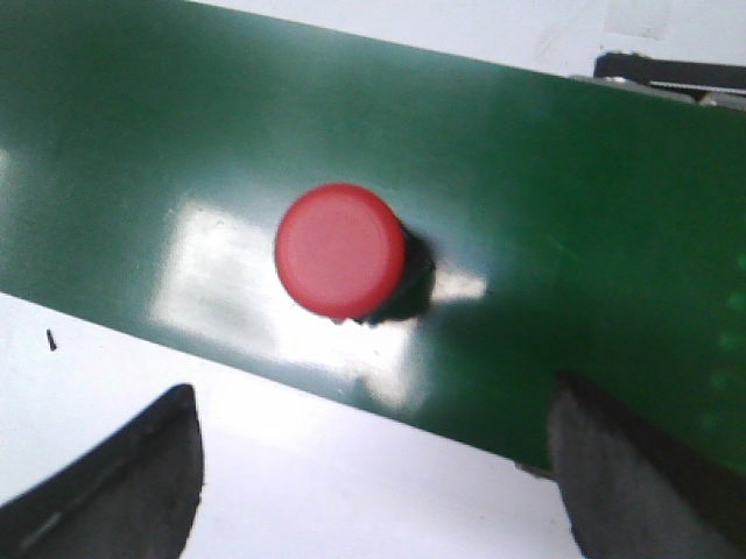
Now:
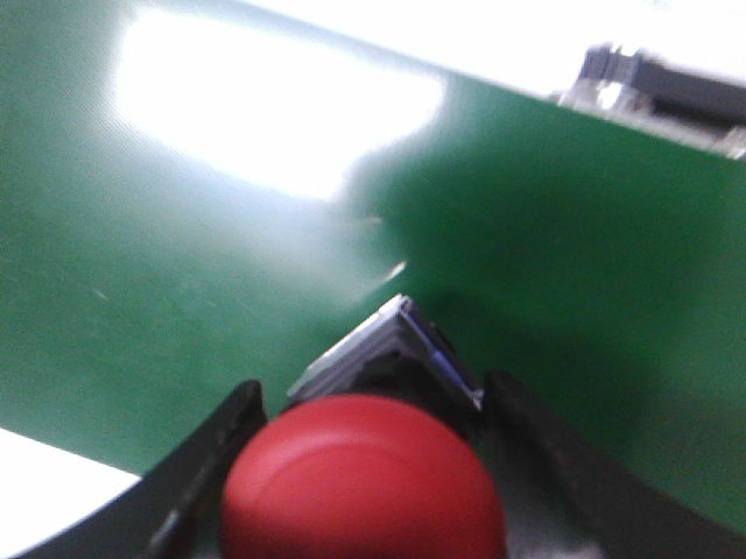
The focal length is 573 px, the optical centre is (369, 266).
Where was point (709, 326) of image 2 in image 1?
[717, 234]
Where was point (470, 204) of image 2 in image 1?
[518, 154]
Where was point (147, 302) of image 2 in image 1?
hidden
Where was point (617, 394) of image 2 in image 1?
[649, 294]
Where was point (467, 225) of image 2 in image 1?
[517, 170]
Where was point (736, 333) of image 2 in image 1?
[740, 238]
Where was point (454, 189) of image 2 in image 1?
[505, 144]
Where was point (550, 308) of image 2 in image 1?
[587, 228]
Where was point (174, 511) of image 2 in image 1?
on the gripper
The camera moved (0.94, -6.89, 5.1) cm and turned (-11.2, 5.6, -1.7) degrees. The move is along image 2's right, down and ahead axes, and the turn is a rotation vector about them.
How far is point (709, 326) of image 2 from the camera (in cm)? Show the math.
In image 1: (717, 234)
Lens distortion: small
With the camera's turn undone = (717, 234) rotated by (11.2, -5.6, 1.7) degrees = (655, 133)
Shift in y = 133 - 326 = -193 px
Pixels from centre = 133 - 266 = -133 px
Depth = (focal length × move down - pixels from centre × move ahead) / shift = (573 × (-6.89) - (-133) × 5.1) / (-193) = (-3947.97 - (-678.3)) / (-193) = -3269.67 / (-193) = 16.9 cm
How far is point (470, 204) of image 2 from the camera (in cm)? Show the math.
In image 1: (518, 154)
Lens distortion: small
With the camera's turn undone = (518, 154) rotated by (11.2, -5.6, 1.7) degrees = (471, 39)
Shift in y = 39 - 204 = -165 px
Pixels from centre = 39 - 266 = -227 px
Depth = (focal length × move down - pixels from centre × move ahead) / shift = (573 × (-6.89) - (-227) × 5.1) / (-165) = (-3947.97 - (-1157.7)) / (-165) = -2790.27 / (-165) = 16.9 cm
